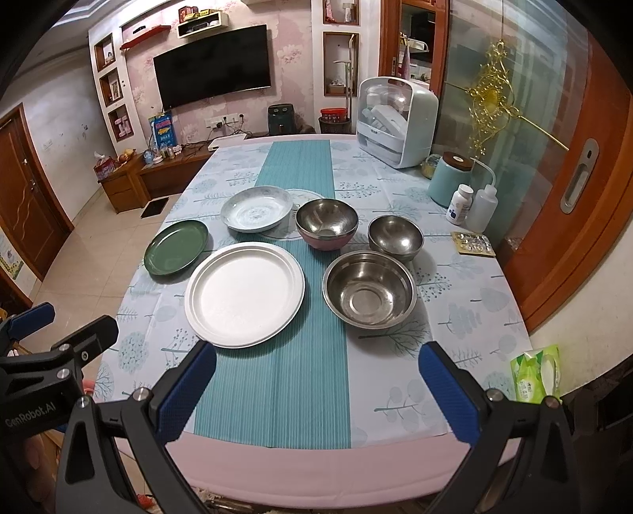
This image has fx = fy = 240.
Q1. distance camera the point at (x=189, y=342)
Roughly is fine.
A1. Approx. 36 cm.

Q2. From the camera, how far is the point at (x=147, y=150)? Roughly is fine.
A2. Approx. 176 cm.

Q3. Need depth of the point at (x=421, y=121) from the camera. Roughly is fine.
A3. Approx. 57 cm.

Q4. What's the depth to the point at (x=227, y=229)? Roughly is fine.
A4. Approx. 54 cm.

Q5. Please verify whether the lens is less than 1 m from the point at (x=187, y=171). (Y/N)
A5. N.

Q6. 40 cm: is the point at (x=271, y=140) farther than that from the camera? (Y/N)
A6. Y.

